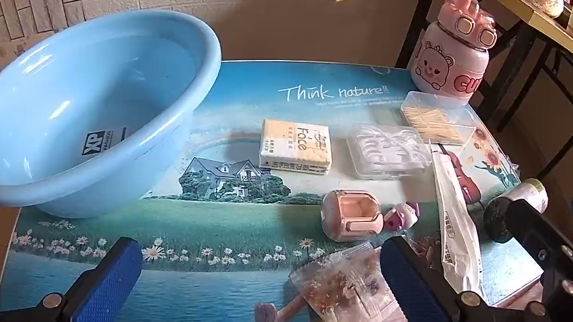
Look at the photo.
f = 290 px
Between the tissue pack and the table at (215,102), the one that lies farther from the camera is the table.
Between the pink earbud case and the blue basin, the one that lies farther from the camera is the blue basin.
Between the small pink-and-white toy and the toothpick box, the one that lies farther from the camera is the toothpick box.
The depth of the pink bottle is 28 centimeters.
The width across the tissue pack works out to 6 centimeters.
